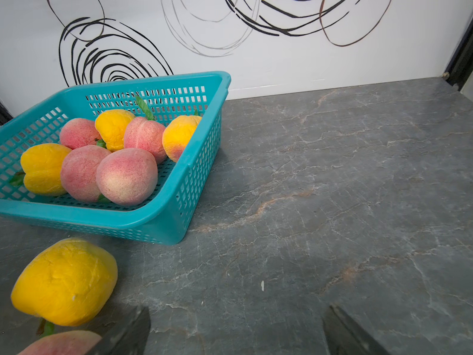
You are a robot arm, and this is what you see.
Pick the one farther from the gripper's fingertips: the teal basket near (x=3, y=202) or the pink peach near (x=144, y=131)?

pink peach

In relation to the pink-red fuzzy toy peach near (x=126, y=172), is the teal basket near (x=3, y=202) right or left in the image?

left

